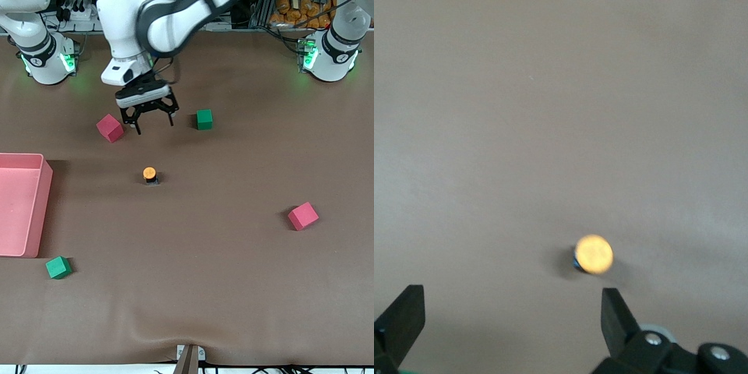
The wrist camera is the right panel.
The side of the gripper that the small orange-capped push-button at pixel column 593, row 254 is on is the right.
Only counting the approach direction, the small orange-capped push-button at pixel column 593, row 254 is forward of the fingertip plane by 13.0 cm.
